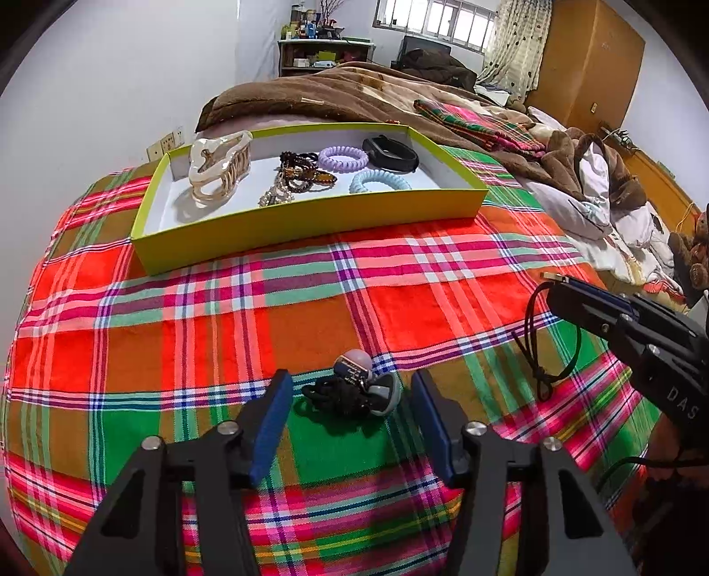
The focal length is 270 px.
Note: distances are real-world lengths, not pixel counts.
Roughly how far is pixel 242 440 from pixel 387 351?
8.7 centimetres

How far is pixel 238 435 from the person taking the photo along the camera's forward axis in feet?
0.239

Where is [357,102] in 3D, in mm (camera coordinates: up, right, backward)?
(420, 16, -449)

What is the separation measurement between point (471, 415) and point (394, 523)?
6.7 cm

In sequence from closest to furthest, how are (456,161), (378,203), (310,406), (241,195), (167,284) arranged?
(310,406) < (167,284) < (378,203) < (241,195) < (456,161)

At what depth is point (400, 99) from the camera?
63.9 cm

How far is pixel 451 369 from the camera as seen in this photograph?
138 mm

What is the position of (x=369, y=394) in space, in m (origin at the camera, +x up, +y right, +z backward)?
(-0.038, 0.008, -0.113)

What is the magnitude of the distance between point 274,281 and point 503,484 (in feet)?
0.487

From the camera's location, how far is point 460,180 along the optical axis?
0.231 metres

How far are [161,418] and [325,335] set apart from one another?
0.320ft

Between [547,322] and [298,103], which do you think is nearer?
[547,322]

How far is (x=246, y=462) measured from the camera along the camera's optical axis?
2.61 inches

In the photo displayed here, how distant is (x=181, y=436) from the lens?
3.94 inches

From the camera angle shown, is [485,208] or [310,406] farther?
[485,208]

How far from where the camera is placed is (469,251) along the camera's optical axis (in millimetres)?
196

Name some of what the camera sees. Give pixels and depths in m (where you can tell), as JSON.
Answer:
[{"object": "black fitness band", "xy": [390, 153]}, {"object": "lilac coil tie", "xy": [344, 156]}, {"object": "yellow-green tray", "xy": [310, 226], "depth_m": 0.173}, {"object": "plaid bedspread", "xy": [222, 337], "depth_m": 0.134}, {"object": "brown blanket", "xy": [319, 95], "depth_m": 0.400}, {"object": "pale blue coil tie", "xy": [379, 183]}]

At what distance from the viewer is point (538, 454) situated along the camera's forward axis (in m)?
0.061
